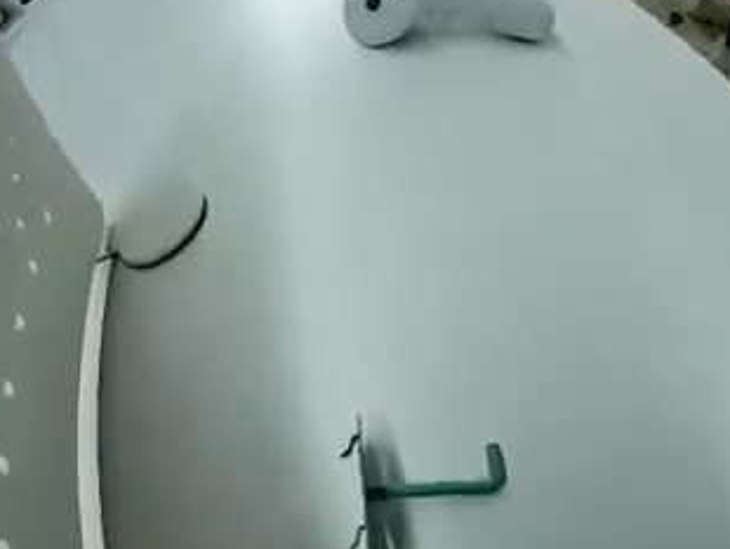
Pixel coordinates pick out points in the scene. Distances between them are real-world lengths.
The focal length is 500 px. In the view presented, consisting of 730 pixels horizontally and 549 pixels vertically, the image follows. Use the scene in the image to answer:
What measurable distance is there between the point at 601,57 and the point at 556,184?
0.122m

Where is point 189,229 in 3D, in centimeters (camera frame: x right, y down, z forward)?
(-8.4, -2.2, 22.5)

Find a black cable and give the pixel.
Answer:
(173,260)

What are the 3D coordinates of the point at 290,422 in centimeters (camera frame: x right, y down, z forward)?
(-2.6, 4.7, 15.8)

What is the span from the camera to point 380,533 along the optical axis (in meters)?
0.131

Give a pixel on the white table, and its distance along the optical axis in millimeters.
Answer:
(571, 232), 179 millimeters

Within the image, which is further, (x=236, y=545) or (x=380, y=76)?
(x=380, y=76)

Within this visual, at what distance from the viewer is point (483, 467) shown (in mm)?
134

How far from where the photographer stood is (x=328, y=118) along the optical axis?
0.833 ft

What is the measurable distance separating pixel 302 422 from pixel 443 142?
139 millimetres

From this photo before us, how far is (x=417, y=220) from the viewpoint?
0.198 meters

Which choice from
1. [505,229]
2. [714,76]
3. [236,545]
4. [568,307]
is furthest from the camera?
[714,76]

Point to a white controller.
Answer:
(441, 5)

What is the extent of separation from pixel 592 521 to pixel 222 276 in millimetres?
165

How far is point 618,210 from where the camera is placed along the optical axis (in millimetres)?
181

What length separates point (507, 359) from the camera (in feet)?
0.504

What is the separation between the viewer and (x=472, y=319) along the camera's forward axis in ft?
0.543

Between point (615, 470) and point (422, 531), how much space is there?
0.198 ft

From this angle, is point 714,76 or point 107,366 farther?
point 714,76

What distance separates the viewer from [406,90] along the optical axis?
0.257 m

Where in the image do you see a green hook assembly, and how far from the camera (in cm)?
(429, 491), 13.0 cm
